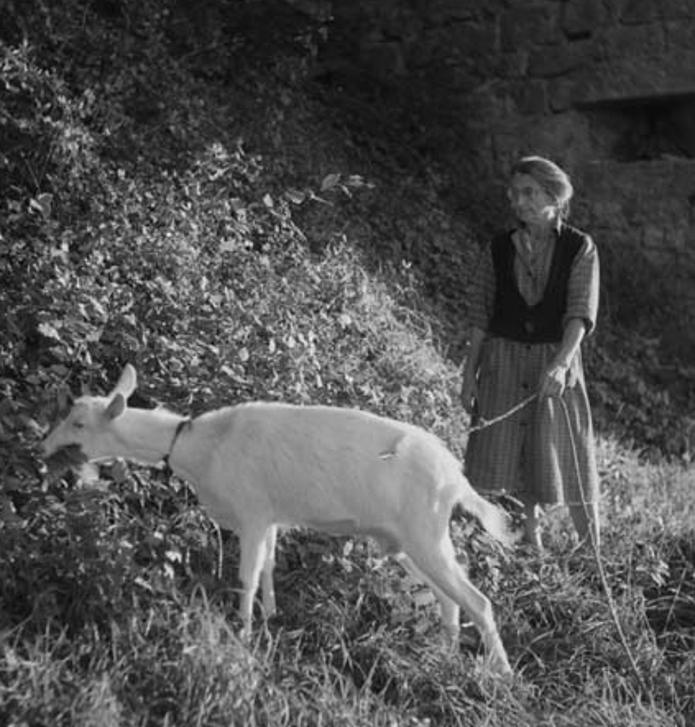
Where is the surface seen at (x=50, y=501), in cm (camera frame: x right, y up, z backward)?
(-115, -54, -490)

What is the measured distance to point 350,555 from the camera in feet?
17.2

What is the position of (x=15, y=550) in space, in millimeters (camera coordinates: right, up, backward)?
(-1211, -683, -4608)

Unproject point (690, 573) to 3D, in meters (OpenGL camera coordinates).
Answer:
(1.59, -0.97, -5.92)

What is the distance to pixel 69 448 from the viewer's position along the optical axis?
4.46 metres

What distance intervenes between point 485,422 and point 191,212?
6.84ft

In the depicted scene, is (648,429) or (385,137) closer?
(648,429)

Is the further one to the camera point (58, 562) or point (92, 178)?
point (92, 178)

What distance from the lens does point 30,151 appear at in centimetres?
680

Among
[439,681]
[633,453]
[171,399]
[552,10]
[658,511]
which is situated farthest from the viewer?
[552,10]

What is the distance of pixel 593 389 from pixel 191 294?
3779 mm

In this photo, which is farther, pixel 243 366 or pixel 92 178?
pixel 92 178

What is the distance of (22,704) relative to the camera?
3931 mm

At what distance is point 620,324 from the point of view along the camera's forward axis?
32.7 ft

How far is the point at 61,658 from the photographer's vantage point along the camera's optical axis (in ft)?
14.1

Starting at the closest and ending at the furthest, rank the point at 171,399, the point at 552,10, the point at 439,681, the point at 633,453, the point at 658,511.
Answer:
the point at 439,681 < the point at 171,399 < the point at 658,511 < the point at 633,453 < the point at 552,10

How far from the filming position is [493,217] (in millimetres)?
10668

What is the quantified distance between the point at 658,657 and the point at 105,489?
2299 mm

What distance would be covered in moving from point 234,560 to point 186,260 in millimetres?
1720

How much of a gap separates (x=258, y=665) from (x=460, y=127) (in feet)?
24.9

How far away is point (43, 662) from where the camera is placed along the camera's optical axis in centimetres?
416

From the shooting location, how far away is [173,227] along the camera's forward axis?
6.49 metres

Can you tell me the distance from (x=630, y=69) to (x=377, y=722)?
24.5 feet
